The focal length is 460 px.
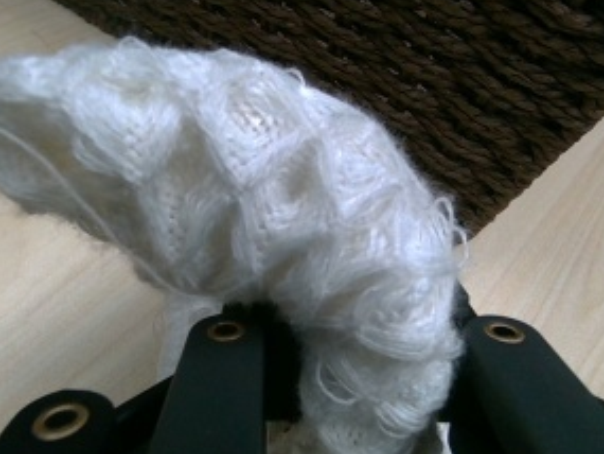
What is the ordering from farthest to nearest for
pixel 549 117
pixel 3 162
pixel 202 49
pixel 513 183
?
pixel 202 49, pixel 513 183, pixel 549 117, pixel 3 162

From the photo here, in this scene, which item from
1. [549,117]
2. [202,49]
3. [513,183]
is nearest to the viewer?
[549,117]

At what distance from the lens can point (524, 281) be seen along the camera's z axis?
20.0 cm

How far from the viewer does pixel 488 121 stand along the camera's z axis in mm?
154

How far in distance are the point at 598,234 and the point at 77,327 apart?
23.2 cm

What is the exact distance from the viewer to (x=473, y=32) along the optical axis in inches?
5.49

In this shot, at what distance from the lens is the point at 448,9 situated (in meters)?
0.140

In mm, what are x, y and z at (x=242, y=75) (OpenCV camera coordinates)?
(-8, -20, 60)

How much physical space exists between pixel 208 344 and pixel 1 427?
0.107 meters

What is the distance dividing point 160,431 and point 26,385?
0.115 meters

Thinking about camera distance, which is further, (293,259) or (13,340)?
(13,340)

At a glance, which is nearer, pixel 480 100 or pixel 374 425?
pixel 374 425

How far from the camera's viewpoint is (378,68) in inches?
6.48

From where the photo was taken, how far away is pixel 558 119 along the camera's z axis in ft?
0.466

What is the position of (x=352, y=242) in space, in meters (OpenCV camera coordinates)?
(0.007, 0.002, 0.062)

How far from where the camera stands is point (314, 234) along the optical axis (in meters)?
0.062

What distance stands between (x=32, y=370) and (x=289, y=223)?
12.6 centimetres

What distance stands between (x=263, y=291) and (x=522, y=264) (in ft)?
0.561

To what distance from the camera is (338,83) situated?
17.8 centimetres

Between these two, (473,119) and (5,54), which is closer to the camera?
(473,119)

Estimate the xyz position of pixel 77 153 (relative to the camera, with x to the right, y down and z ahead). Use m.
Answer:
(-0.028, -0.009, 0.057)

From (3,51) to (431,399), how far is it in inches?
9.04

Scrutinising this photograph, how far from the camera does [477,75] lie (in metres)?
0.146
